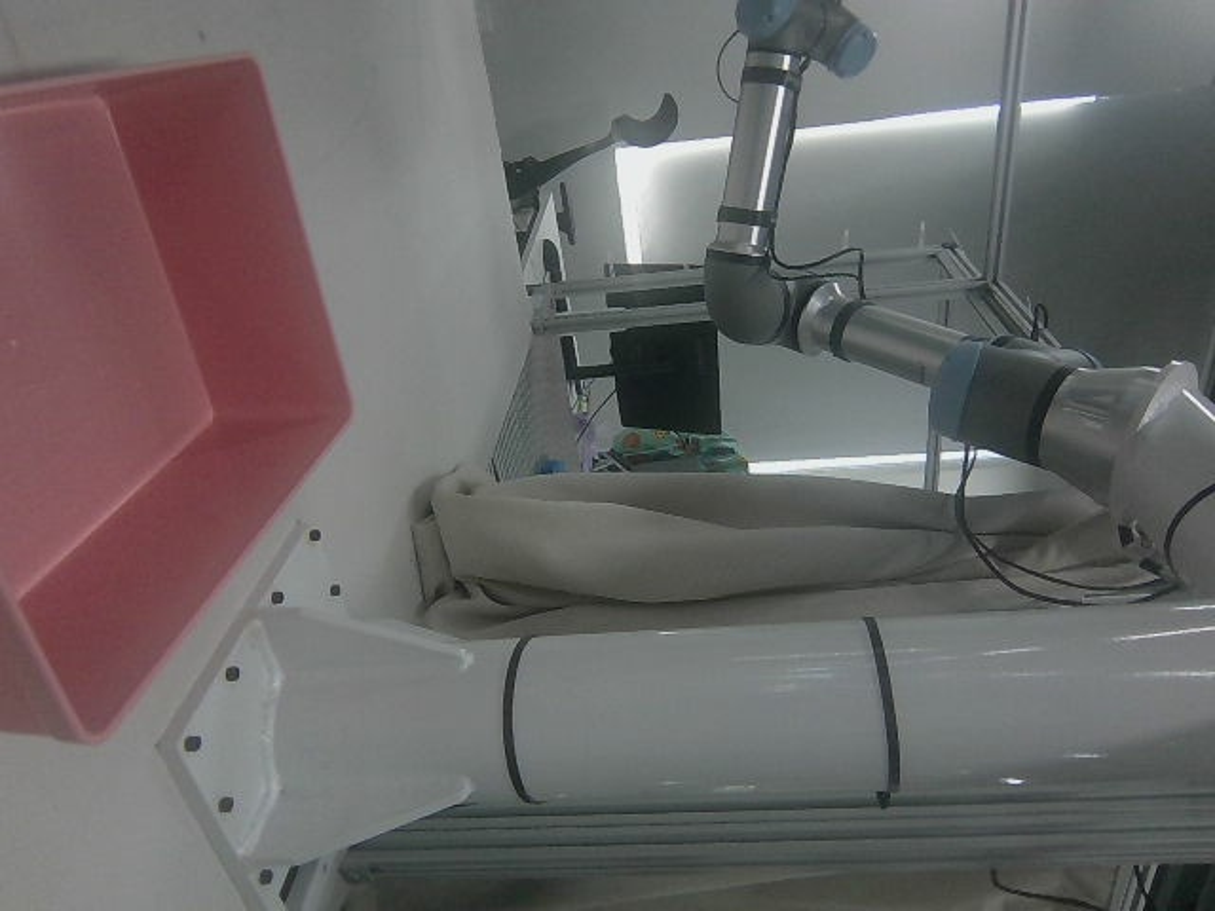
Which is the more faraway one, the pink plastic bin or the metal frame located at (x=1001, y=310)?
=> The metal frame
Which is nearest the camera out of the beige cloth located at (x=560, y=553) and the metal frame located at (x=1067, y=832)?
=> The metal frame
